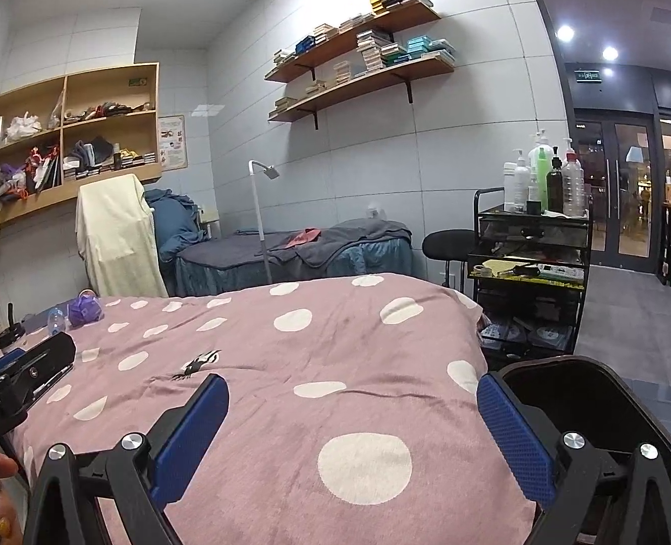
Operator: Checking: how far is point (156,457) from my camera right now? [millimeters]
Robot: 62 millimeters.
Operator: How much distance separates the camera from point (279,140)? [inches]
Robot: 83.0 inches.
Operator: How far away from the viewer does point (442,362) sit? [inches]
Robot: 12.9 inches.
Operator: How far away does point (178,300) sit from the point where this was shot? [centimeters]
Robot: 89.4 centimeters.
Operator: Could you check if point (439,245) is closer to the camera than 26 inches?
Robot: Nope.
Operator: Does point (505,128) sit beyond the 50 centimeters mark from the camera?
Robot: Yep.
